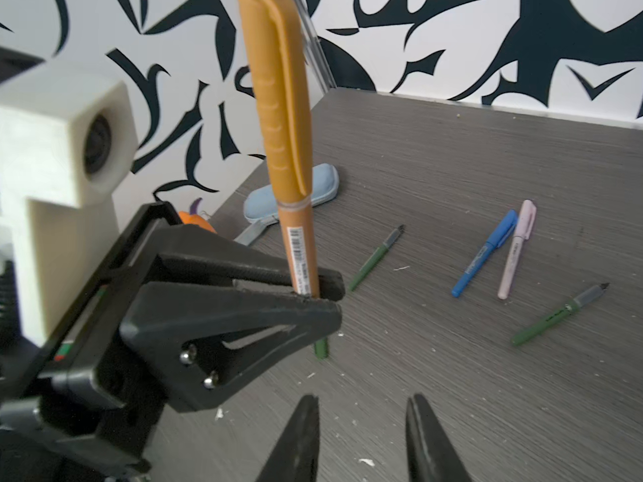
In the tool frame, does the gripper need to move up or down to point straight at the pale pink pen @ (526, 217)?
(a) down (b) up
a
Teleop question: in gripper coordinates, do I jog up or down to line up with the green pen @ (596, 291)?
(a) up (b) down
b
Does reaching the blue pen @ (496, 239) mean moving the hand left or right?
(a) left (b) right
b
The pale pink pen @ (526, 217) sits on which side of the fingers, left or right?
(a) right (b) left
a
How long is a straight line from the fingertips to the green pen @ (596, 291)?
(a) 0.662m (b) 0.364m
b
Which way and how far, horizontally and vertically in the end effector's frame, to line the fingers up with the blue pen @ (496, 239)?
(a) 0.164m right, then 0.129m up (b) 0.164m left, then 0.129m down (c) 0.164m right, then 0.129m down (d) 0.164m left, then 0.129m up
c
